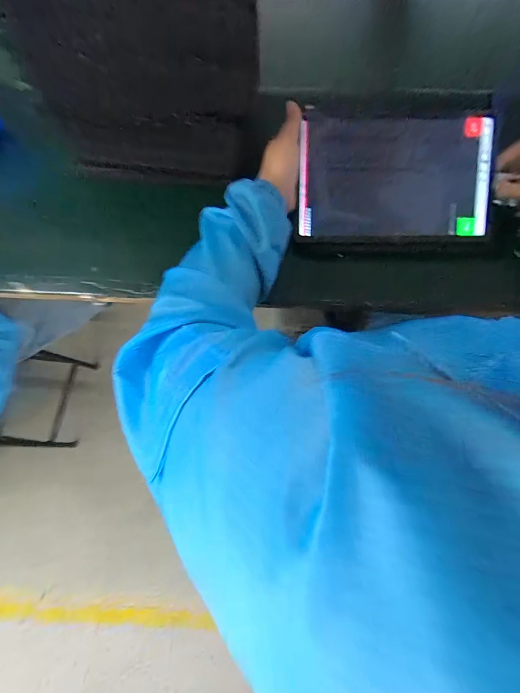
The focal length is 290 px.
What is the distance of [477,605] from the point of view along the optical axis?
0.474 ft

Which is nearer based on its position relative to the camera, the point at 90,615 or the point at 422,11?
the point at 422,11

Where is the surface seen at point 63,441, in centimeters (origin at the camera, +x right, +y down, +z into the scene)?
(-66.5, 32.1, 96.8)

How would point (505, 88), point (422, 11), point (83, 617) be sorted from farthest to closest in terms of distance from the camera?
point (83, 617) > point (422, 11) > point (505, 88)

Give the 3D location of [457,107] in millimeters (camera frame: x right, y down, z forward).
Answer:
(319, -386, 461)

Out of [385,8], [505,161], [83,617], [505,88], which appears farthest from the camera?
[83,617]

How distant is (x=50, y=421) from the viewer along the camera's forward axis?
0.99 metres

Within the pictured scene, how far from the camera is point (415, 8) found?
530 mm

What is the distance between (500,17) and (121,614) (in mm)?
1712

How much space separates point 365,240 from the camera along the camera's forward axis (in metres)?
0.36

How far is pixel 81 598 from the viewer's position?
0.84 meters

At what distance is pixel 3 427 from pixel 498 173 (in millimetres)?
1335

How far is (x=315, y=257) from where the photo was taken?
1.222 feet

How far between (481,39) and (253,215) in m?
0.70

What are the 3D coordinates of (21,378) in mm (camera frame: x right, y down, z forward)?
(-840, 113, 1004)

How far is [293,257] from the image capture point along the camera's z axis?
1.222 ft

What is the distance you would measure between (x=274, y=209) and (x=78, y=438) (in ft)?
3.44

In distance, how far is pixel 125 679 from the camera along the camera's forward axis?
0.85m

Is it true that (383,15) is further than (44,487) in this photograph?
No

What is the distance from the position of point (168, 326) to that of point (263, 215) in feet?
0.55

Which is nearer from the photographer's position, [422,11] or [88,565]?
[422,11]

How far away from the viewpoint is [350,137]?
0.34m

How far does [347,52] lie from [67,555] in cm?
158.9
